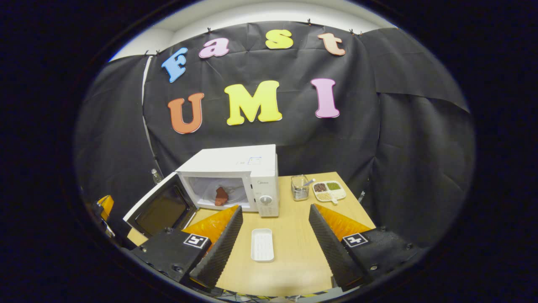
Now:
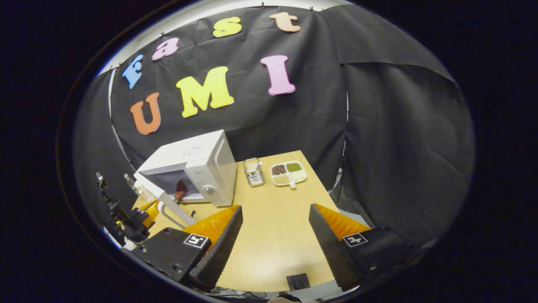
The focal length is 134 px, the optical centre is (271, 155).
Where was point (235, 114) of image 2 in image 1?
[281, 130]
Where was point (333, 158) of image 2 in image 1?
[360, 181]
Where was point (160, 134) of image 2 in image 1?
[197, 137]
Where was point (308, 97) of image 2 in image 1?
[347, 123]
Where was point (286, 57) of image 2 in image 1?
[333, 81]
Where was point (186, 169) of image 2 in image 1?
[248, 178]
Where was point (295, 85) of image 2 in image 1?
[339, 110]
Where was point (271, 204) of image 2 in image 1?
hidden
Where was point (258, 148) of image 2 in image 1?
[297, 166]
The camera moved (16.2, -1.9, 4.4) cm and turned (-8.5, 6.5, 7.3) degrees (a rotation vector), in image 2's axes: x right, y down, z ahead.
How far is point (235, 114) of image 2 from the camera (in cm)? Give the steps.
Match in image 1: (281, 130)
Lens distortion: too large to triangulate
Depth ~ 75.4 cm
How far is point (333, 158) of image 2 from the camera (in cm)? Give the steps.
Match in image 1: (360, 181)
Lens distortion: too large to triangulate
Depth ~ 102.2 cm
